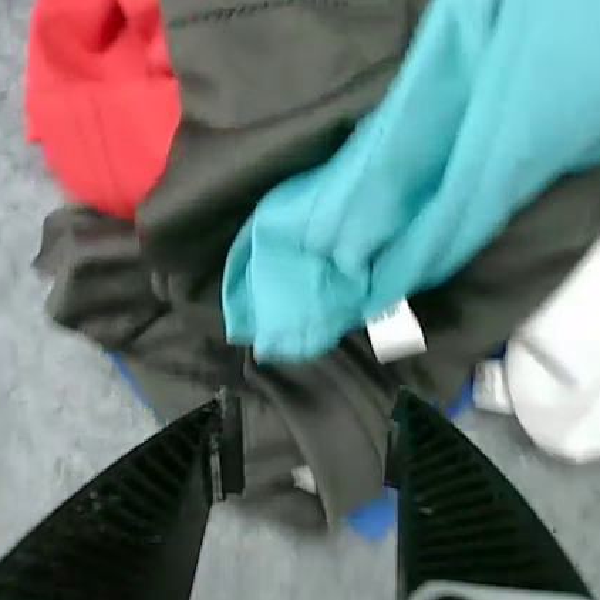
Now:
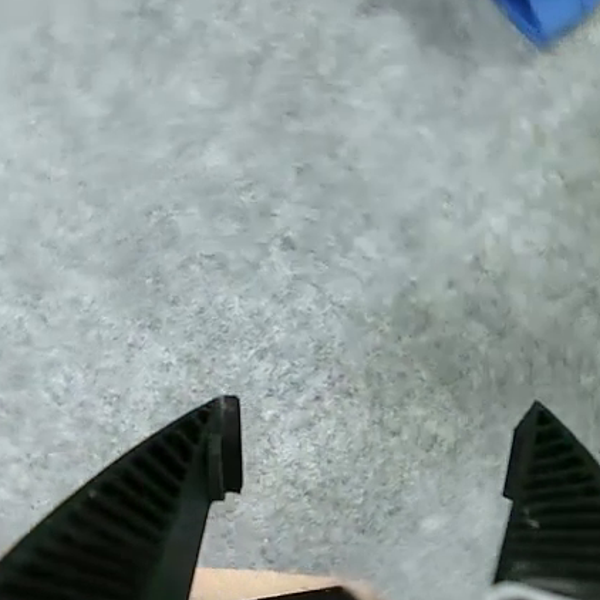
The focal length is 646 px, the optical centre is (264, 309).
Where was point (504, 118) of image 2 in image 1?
out of view
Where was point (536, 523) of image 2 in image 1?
on the gripper
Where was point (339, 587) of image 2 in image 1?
out of view
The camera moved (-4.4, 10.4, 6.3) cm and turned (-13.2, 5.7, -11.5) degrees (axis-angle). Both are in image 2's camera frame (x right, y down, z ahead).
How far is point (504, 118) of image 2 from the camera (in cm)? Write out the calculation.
Same point in image 1: out of view, so can't triangulate
Estimated depth ≈ 17.3 cm
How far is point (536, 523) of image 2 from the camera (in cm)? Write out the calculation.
Same point in image 1: it moves with the camera, so can't triangulate
Estimated depth ≈ 9.5 cm
